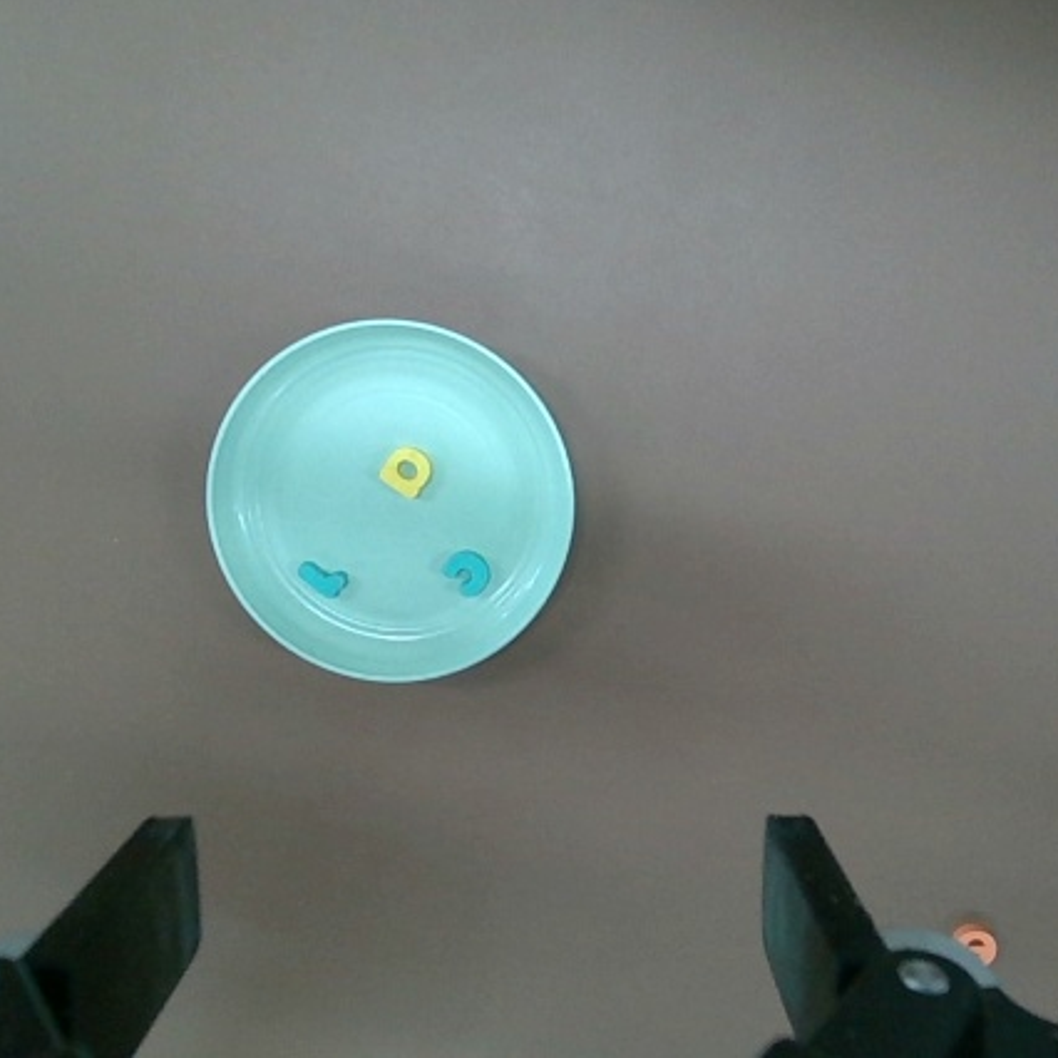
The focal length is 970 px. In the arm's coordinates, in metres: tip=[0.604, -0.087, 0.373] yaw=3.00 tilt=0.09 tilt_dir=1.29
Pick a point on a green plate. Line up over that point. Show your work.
Green plate: at (391, 485)
Going straight down, the gripper lands at: (533, 468)
Offset right in the picture ≈ -0.078 m
Offset up in the picture ≈ -0.009 m
Picture right, in the arm's axes = (cos(yaw), sin(yaw)) = (cos(3.00), sin(3.00)) = (-0.990, 0.141)
Picture up, in the arm's axes = (-sin(yaw), cos(yaw)) = (-0.141, -0.990)
Move = offset right × picture right + offset up × picture up = -0.078 × (-0.990, 0.141) + (-0.009) × (-0.141, -0.990) = (0.078, -0.002) m
New position = tip + move = (0.604, -0.087) + (0.078, -0.002) = (0.682, -0.089) m
Length of the move = √(0.078² + (-0.002)²) = 0.078 m
Lined up before the move (within 0.02 m)? 0.078 ≥ 0.02, so no
